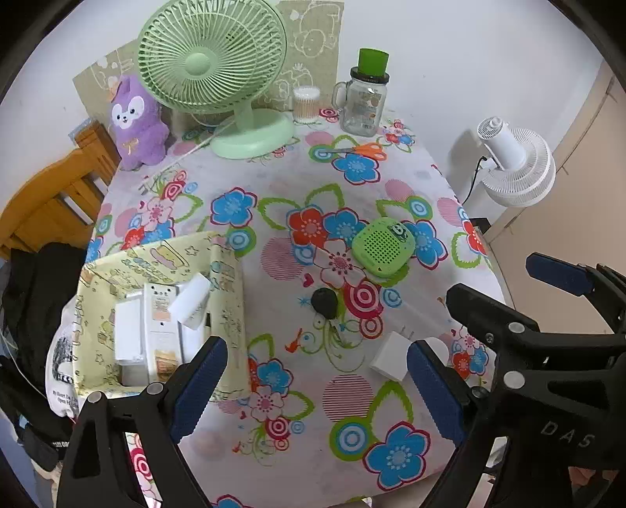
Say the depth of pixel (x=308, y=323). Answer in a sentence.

In this image, the depth of pixel (x=308, y=323) is roughly 278 mm.

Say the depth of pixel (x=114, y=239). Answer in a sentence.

In this image, the depth of pixel (x=114, y=239) is roughly 318 mm.

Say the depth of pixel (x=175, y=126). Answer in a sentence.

In this image, the depth of pixel (x=175, y=126) is roughly 424 mm.

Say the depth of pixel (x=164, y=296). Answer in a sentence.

In this image, the depth of pixel (x=164, y=296) is roughly 251 mm.

